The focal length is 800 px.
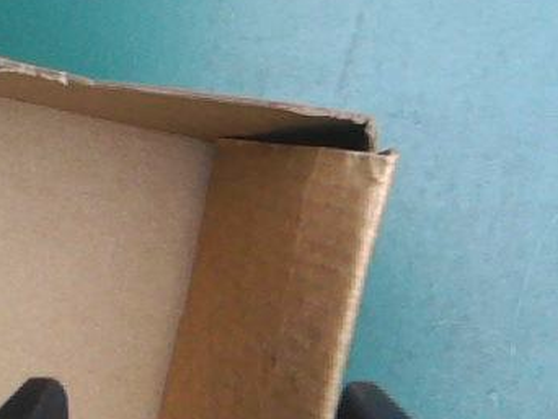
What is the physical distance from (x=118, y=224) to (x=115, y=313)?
3.1 centimetres

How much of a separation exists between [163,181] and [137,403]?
7.7 cm

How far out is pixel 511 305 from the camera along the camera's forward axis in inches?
10.57

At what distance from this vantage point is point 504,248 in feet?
0.88

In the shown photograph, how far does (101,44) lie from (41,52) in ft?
0.07

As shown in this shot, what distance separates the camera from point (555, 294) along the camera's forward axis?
0.27 meters

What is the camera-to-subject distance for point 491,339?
269 mm

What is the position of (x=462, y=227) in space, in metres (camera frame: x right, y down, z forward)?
(0.059, 0.006, 0.269)

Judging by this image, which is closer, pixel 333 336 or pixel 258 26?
pixel 333 336

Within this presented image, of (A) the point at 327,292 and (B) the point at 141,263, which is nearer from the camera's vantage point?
(A) the point at 327,292

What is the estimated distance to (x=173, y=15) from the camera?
0.27m

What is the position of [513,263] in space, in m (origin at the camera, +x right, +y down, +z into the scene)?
(0.074, 0.017, 0.268)

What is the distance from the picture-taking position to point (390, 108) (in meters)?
0.27

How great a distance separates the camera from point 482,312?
10.59 inches

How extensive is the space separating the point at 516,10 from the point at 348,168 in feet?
0.41

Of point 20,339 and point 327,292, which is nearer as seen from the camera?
point 327,292

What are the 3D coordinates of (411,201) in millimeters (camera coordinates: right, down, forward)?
(43, -3, 269)

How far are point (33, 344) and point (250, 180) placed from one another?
105 millimetres

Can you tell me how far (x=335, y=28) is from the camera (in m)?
0.27

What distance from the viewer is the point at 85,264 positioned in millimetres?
272
